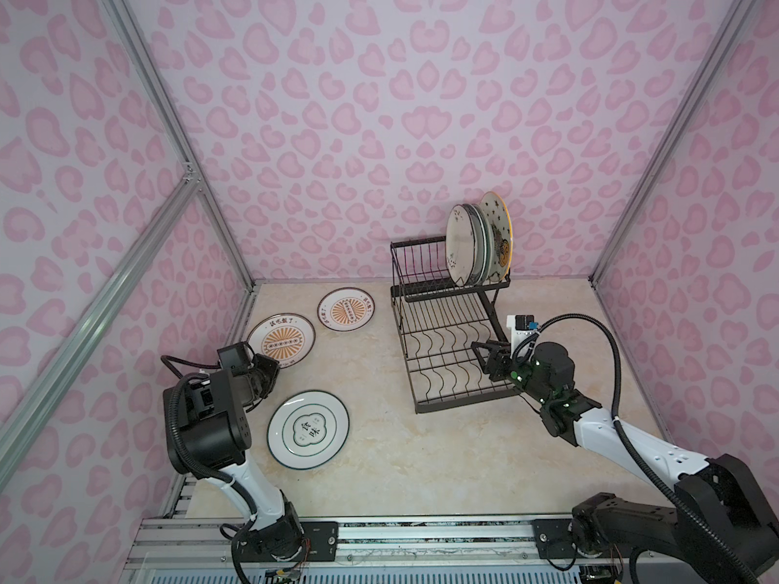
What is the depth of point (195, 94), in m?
0.829
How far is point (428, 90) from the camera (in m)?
0.837
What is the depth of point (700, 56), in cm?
77.5
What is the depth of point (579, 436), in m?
0.601
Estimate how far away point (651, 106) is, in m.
0.855
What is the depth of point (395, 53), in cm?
78.5
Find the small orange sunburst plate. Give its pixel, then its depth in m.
(343, 308), 1.152 m
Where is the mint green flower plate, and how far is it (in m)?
(490, 269), 0.836 m
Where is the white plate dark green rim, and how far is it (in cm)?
(479, 225), 80.9 cm
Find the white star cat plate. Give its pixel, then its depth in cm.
(495, 206), 87.7 cm
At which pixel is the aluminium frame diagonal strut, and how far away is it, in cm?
(37, 401), 53.0 cm
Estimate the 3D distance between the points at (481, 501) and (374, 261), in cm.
76.1
